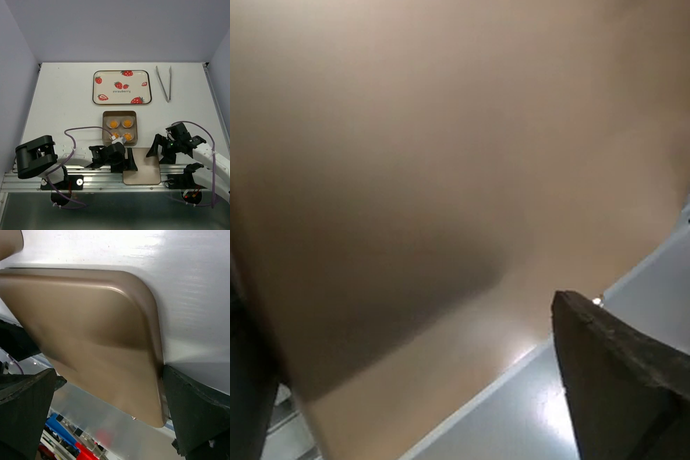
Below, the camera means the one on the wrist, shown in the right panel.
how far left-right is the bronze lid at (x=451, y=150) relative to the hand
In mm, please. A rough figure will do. 8 right
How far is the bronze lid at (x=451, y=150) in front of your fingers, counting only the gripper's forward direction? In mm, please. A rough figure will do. 9
